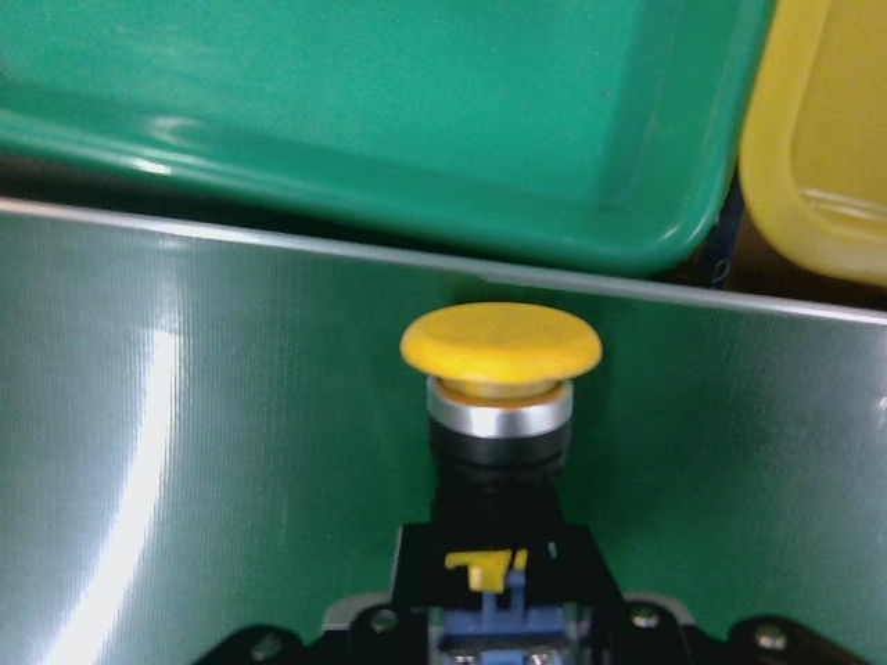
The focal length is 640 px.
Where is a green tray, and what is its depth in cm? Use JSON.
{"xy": [524, 130], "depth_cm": 20.9}
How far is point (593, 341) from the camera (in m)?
0.135
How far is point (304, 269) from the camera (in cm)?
14.9
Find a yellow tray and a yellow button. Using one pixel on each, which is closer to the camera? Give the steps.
Yellow tray: at (814, 137), depth ~ 21.0 cm
Yellow button: at (491, 349), depth ~ 13.0 cm
Comparison: 13.0 < 21.0
Closer: yellow button
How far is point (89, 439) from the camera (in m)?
0.158
